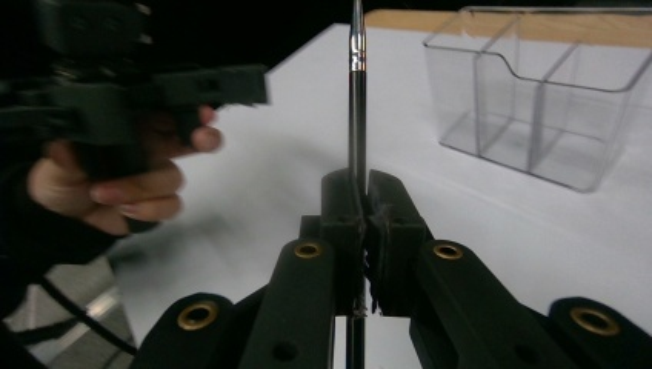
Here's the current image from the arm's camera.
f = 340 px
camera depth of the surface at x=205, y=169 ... 0.427 m
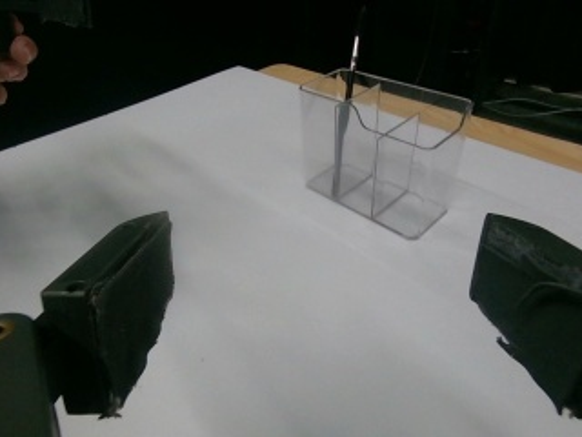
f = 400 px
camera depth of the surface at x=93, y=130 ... 0.531 m
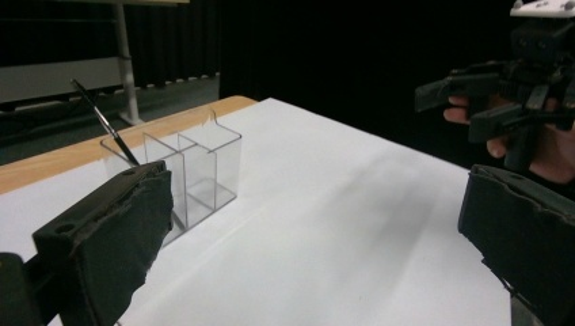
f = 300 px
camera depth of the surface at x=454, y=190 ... 0.466 m
